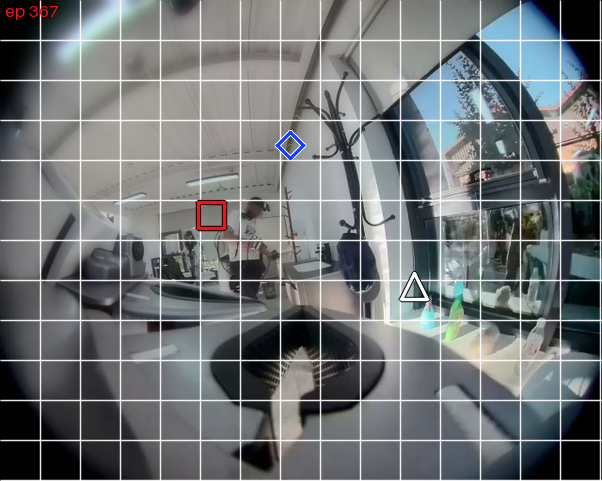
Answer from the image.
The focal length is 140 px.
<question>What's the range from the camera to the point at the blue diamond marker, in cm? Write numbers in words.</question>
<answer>two hundred twenty-four centimetres</answer>
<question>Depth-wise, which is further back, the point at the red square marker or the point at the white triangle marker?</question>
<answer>the point at the red square marker</answer>
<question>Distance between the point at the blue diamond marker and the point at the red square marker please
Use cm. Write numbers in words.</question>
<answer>two hundred seventy-nine centimetres</answer>
